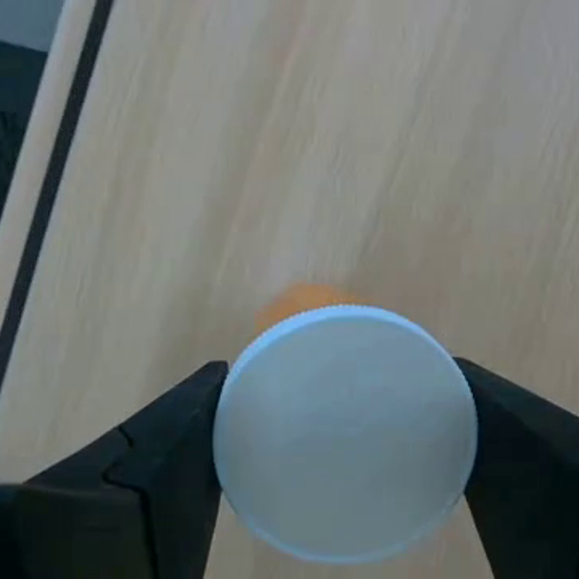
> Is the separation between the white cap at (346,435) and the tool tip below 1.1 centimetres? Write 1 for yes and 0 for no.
0
